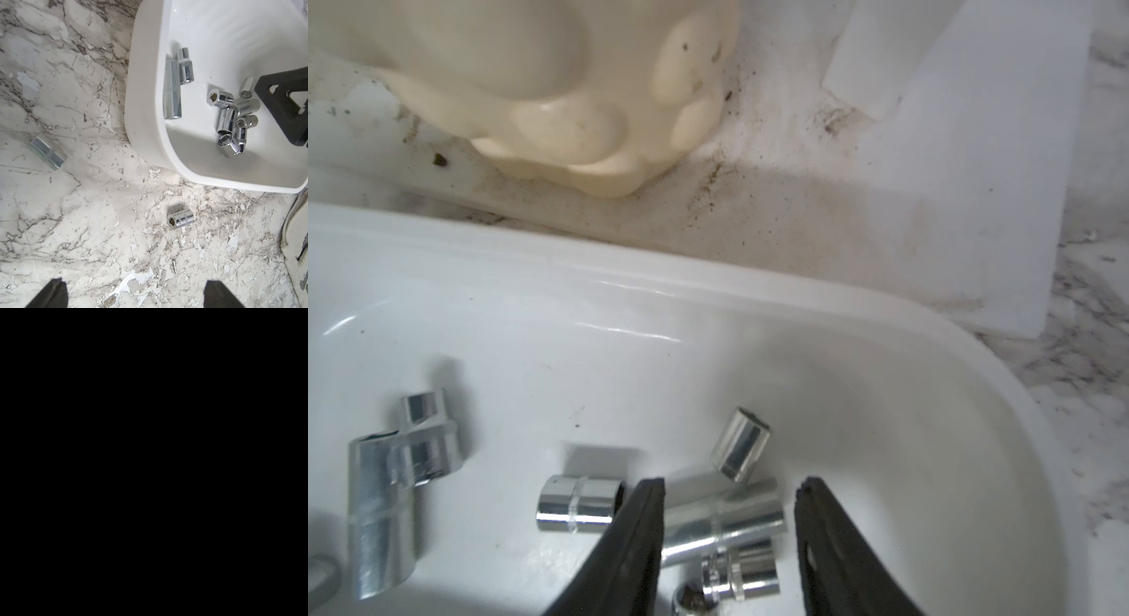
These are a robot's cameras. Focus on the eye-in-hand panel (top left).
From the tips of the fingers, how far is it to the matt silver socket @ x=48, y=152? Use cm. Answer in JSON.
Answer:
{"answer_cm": 9.8}
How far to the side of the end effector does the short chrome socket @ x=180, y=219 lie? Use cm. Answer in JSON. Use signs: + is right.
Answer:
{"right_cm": 4.8}
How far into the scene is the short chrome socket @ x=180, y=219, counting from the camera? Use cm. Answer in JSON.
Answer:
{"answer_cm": 21.8}
